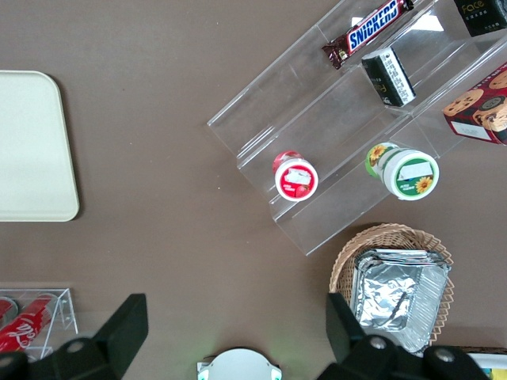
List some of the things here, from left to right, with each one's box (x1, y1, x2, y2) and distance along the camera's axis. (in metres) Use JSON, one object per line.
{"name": "red soda can", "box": [0, 294, 58, 352], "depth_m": 0.512}
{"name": "clear acrylic display shelf", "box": [0, 288, 78, 361], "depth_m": 0.641}
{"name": "white tray", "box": [0, 70, 79, 222], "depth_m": 0.556}
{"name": "clear acrylic display shelf", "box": [208, 0, 507, 254], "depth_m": 0.530}
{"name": "chocolate bar", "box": [322, 0, 414, 69], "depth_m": 0.465}
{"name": "wicker basket", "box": [330, 224, 454, 344], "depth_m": 0.577}
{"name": "foil-wrapped package", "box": [351, 249, 450, 353], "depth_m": 0.563}
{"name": "chocolate bar", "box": [362, 48, 415, 107], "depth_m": 0.382}
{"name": "red cookie box", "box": [443, 63, 507, 145], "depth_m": 0.329}

